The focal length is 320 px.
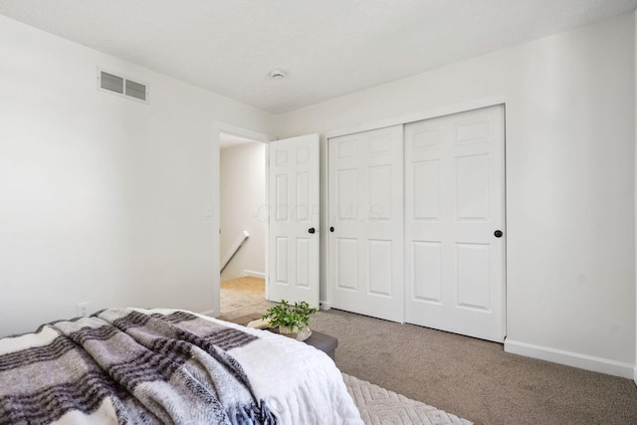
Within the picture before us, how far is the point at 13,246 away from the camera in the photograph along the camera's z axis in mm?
2191

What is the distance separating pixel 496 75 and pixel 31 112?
11.8 feet

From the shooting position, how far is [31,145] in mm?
2275

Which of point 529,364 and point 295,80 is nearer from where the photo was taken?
point 529,364

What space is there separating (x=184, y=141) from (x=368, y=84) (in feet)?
6.51

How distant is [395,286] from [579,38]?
251 centimetres

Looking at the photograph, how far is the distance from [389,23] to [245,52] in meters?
1.19

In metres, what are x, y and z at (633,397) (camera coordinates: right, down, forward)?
(1.90, 1.12, 1.92)

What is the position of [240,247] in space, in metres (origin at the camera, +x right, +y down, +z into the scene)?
(-1.48, 0.66, 6.01)

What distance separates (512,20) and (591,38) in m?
0.62

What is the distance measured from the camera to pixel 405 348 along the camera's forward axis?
2.62 m

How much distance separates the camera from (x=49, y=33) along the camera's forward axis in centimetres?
237

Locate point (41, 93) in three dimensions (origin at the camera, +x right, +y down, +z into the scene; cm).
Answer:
(-203, -87, 233)

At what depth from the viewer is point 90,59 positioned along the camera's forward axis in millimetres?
2580

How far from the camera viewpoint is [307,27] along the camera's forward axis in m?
2.32

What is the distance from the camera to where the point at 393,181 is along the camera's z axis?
129 inches

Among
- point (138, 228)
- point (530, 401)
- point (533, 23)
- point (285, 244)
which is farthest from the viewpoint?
point (285, 244)

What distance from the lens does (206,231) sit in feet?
11.2

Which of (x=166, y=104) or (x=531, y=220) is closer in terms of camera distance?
(x=531, y=220)

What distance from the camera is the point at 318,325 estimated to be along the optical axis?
3.17 metres

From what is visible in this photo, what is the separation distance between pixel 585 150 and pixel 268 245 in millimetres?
3337

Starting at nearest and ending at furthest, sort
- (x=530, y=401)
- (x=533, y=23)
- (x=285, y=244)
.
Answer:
(x=530, y=401), (x=533, y=23), (x=285, y=244)

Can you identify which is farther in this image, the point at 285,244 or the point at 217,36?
the point at 285,244
